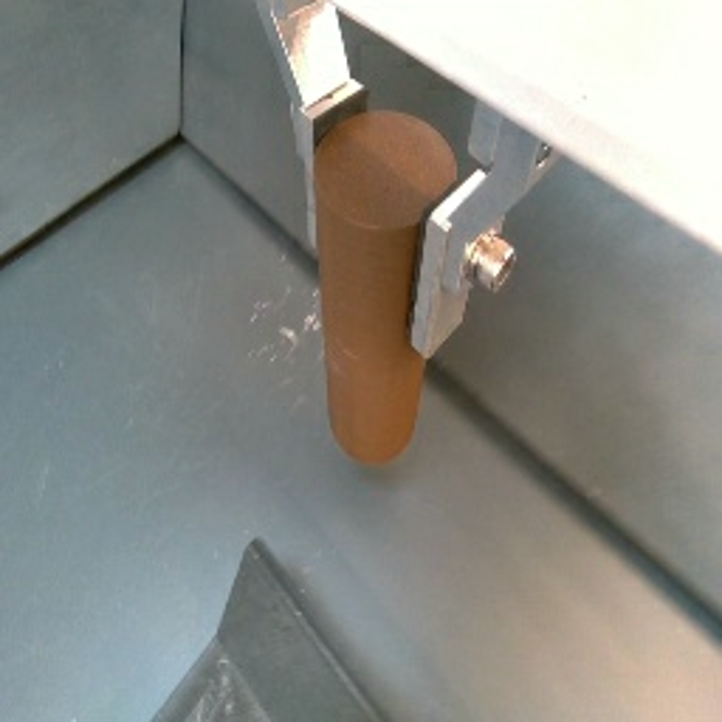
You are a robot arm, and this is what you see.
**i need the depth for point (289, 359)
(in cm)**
25.9

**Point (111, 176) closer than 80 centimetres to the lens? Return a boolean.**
True

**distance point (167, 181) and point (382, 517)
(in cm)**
25.3

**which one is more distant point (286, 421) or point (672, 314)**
point (286, 421)

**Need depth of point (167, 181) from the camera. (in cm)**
33.4

